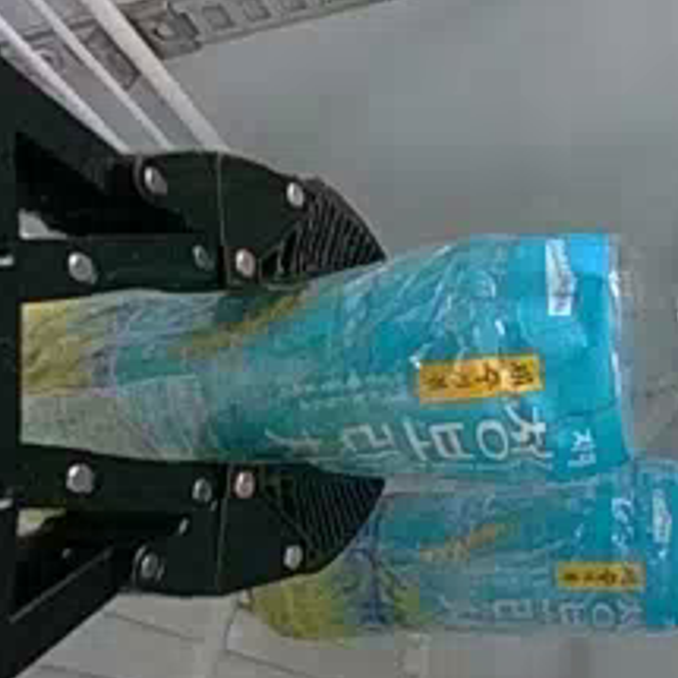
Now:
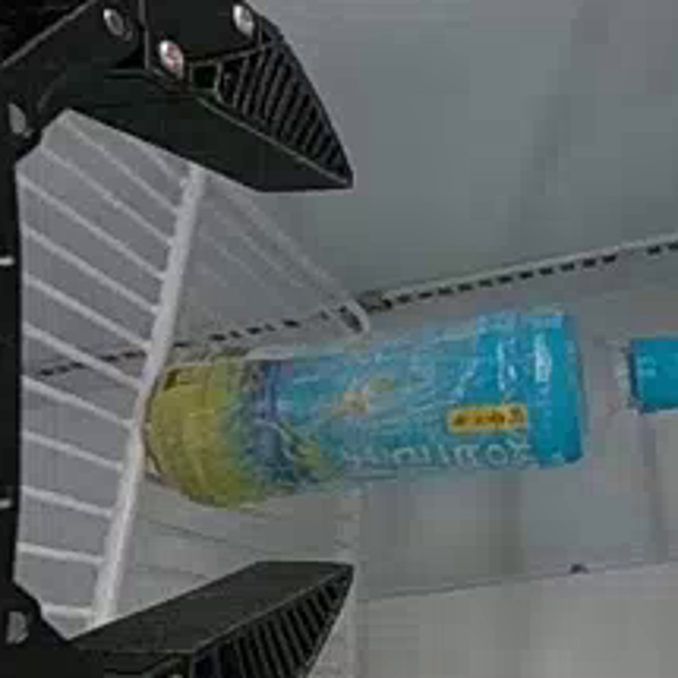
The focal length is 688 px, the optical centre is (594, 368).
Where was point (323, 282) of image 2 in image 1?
hidden
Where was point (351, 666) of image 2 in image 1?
out of view
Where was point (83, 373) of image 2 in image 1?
hidden
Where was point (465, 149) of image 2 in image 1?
hidden
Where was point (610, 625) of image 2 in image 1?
out of view
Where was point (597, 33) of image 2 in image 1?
out of view
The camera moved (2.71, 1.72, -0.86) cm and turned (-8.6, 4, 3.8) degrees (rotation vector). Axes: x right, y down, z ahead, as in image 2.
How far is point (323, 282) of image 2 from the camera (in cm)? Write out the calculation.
Match in image 1: hidden, so can't triangulate
Depth ≈ 42.5 cm
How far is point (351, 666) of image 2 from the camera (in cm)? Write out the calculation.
Match in image 1: out of view, so can't triangulate
Depth ≈ 36.9 cm
